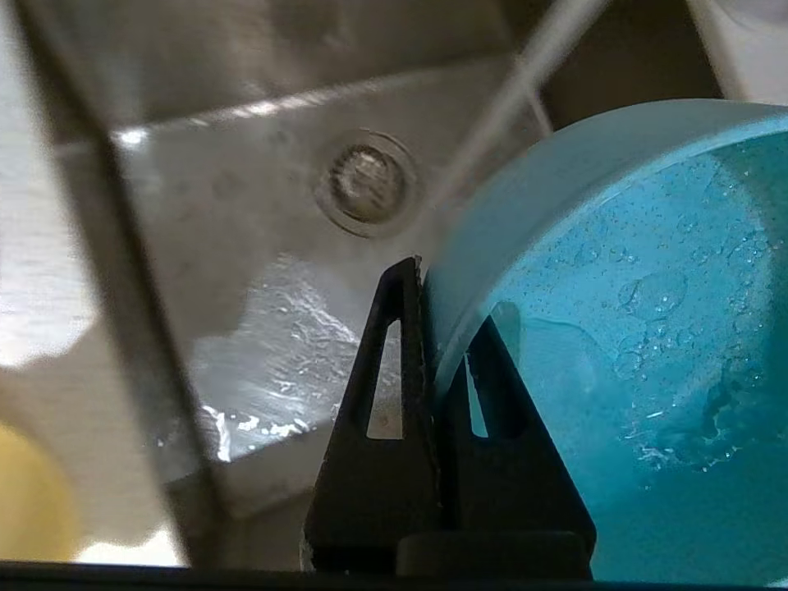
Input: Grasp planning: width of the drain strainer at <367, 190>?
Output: about 10.7 cm
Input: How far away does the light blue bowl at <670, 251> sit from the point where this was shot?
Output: about 14.8 cm
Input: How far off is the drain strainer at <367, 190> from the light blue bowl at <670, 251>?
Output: about 44.7 cm
